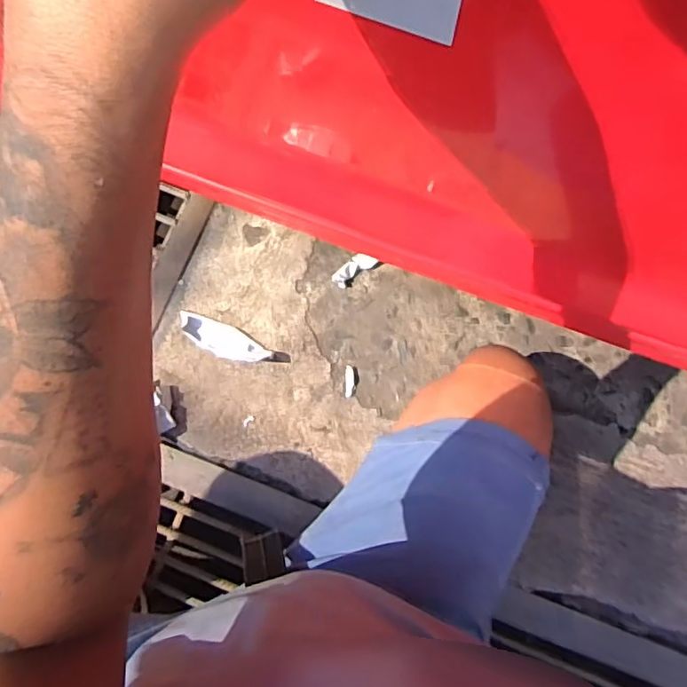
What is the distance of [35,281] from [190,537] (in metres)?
0.698

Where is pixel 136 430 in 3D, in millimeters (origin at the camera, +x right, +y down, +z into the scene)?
(-76, 32, 214)

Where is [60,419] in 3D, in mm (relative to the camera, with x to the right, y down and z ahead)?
(-92, 25, 190)

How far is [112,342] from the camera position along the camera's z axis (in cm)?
18.9

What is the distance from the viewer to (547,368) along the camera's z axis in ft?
2.612

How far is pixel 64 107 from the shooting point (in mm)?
137

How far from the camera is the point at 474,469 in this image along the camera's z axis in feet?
1.783

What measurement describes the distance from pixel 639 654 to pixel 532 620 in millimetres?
128

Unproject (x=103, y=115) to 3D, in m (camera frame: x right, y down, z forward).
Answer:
(-0.057, -0.054, 0.140)

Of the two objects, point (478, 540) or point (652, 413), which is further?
point (652, 413)

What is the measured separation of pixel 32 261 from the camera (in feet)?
0.524

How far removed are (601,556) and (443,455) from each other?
0.334 m

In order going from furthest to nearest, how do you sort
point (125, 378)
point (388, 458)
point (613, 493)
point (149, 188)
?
1. point (613, 493)
2. point (388, 458)
3. point (125, 378)
4. point (149, 188)

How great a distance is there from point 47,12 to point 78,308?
3.04 inches

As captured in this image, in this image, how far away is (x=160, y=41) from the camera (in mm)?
136

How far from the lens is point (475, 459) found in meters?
0.547

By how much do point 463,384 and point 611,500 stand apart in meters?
0.303

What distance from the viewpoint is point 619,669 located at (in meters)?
0.723

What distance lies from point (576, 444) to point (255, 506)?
43.8 centimetres

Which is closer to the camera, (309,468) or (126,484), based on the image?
(126,484)

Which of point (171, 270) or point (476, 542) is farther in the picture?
point (171, 270)

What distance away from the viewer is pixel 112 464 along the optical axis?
0.208 meters

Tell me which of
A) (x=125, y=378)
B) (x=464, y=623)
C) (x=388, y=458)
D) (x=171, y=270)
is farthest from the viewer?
(x=171, y=270)
